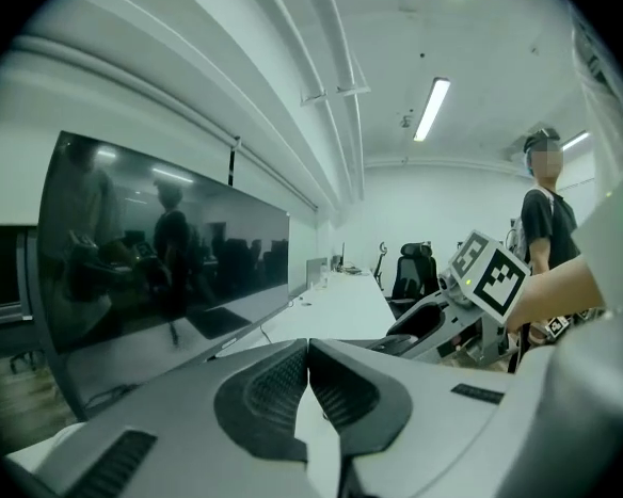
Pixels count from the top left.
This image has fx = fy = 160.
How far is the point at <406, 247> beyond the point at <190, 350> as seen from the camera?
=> 1.516 m behind.
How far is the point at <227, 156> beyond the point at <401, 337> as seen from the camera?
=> 0.658 m behind.
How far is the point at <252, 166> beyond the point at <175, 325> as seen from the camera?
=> 0.881 m behind.
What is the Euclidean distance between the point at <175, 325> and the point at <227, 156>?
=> roughly 1.000 m
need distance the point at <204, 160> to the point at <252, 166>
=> My estimate is 0.434 m.
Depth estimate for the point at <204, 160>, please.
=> About 0.695 m from the camera.
